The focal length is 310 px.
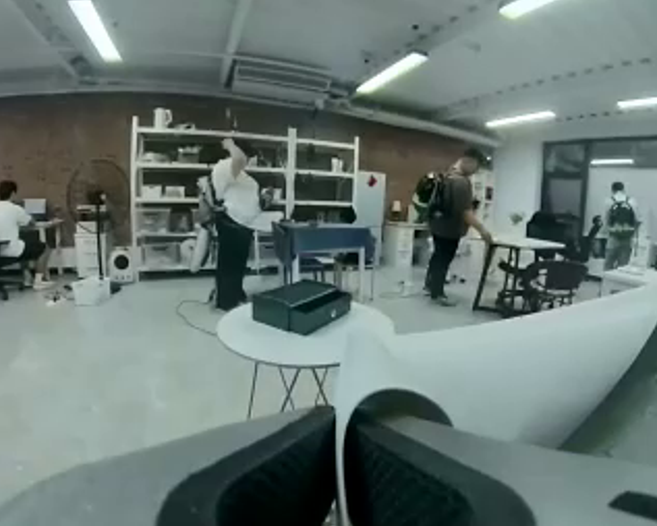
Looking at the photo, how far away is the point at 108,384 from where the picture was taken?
155.4 cm

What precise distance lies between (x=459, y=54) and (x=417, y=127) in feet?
6.861

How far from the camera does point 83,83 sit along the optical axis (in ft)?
10.600

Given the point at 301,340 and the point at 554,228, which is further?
the point at 554,228

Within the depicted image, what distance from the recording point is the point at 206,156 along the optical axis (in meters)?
3.903

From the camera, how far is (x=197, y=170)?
152.10 inches

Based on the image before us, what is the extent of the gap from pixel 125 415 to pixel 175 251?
2.703 metres

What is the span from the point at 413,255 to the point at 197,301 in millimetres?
3880

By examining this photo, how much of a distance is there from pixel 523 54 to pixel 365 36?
1.828 meters

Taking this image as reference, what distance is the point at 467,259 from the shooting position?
172.45 inches

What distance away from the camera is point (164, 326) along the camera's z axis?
239.9cm

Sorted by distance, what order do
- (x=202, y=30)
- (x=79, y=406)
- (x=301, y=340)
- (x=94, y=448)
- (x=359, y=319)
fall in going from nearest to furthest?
(x=301, y=340) < (x=359, y=319) < (x=94, y=448) < (x=79, y=406) < (x=202, y=30)

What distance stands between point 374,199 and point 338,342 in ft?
13.756

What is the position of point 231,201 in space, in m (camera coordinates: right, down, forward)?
(-0.810, -0.507, 2.505)

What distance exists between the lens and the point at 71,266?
364.7 centimetres

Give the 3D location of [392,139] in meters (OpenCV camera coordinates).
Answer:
(1.130, -2.174, 5.207)

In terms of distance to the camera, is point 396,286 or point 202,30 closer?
point 202,30

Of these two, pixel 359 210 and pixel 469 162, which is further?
pixel 359 210

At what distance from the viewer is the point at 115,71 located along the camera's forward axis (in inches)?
132.49

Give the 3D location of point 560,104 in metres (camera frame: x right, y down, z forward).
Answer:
(3.737, -2.538, 3.994)

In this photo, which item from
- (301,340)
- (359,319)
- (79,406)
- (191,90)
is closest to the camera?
(301,340)

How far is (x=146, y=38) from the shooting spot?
2753 mm

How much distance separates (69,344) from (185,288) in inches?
62.65
